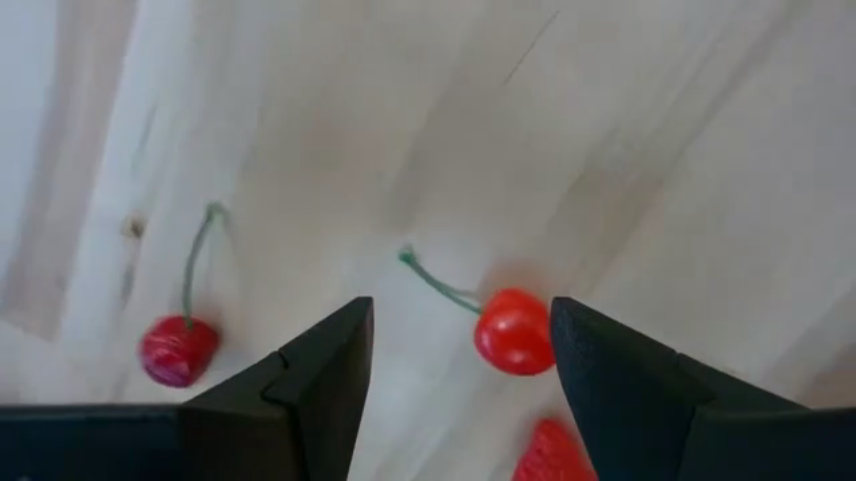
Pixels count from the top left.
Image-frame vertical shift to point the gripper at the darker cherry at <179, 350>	Down
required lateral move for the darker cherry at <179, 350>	Left
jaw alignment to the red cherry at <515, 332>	13 millimeters right; 9 millimeters down
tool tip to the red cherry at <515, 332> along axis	9 millimeters
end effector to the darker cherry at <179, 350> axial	22 millimeters
